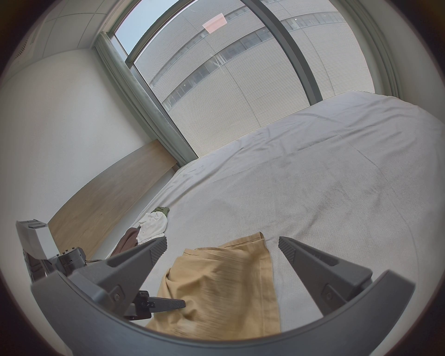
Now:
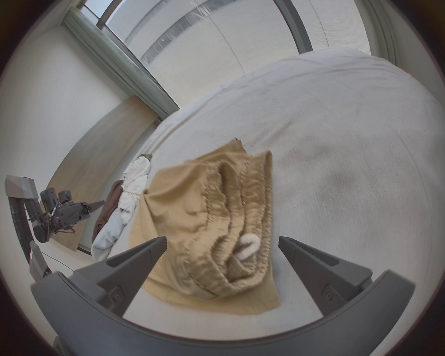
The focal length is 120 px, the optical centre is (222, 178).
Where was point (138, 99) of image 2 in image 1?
[160, 144]
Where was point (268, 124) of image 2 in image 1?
[291, 216]
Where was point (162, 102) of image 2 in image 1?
[182, 149]
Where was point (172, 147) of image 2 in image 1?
[190, 210]
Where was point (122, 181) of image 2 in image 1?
[137, 231]
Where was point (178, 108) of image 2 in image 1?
[196, 157]
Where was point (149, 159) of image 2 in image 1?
[167, 214]
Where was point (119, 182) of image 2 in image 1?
[134, 230]
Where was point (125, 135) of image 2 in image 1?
[144, 178]
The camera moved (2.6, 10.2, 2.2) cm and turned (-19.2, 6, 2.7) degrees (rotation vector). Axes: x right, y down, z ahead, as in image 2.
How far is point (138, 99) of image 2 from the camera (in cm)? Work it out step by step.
In image 1: (160, 144)
Lens distortion: too large to triangulate
Estimated depth ≈ 101.5 cm
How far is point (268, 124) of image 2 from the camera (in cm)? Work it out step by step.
In image 1: (291, 216)
Lens distortion: too large to triangulate
Estimated depth ≈ 21.8 cm
